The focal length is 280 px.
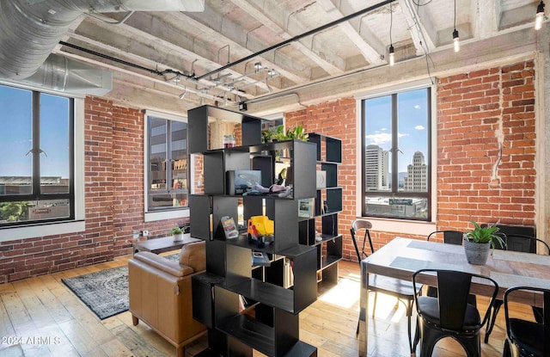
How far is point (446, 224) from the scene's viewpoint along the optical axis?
3.82 metres

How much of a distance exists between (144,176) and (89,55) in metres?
2.45

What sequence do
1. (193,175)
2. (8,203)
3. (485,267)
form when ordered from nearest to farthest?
(485,267), (8,203), (193,175)

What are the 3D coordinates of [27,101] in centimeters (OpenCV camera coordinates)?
(-372, -116, 414)

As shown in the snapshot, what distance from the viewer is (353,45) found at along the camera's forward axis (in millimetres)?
3930

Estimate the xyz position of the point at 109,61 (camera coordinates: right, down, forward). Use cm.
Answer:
(-226, -159, 376)

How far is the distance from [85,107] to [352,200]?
15.4ft

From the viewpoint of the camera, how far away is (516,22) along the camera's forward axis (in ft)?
9.96

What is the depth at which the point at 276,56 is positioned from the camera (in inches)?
157

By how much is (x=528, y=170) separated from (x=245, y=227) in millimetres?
3394

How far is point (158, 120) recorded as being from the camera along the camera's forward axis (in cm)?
590

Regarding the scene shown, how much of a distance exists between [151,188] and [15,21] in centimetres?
401

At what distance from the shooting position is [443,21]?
3326mm

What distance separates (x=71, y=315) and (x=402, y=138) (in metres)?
4.82

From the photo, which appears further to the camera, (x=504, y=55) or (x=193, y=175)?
(x=193, y=175)

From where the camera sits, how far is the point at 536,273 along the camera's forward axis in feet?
6.71

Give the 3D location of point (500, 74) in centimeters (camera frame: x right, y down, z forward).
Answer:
(281, -129, 343)

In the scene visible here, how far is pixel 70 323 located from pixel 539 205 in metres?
5.20

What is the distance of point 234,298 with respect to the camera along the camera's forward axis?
7.52ft

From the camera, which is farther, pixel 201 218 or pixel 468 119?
pixel 468 119

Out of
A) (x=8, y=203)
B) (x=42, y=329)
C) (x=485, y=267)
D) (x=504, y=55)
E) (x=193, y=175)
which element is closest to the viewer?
(x=485, y=267)

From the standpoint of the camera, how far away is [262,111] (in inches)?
218

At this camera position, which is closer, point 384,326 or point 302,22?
point 384,326
